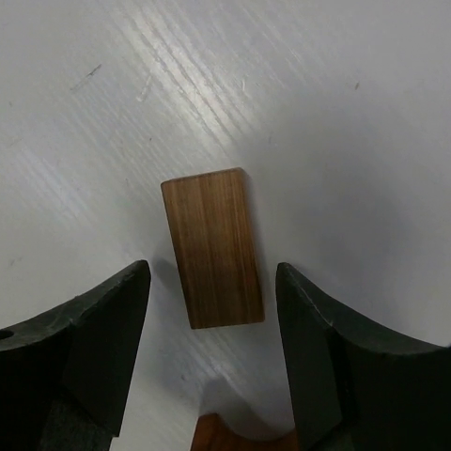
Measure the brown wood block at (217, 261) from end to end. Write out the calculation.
Actual size ≈ 5.9 cm
Edge pixels: (202, 173), (229, 325)
Size in the image = √((229 − 202)² + (325 − 173)²) = 154 px
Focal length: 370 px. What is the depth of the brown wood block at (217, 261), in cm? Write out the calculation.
Depth = focal length × actual size / size in the image = 370 × 5.9 / 154 = 14.2 cm
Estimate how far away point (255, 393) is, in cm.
16.3
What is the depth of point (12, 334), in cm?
7.5
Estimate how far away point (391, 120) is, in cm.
13.4
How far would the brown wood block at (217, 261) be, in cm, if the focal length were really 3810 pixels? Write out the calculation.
Depth = focal length × actual size / size in the image = 3810 × 5.9 / 154 = 146.0 cm
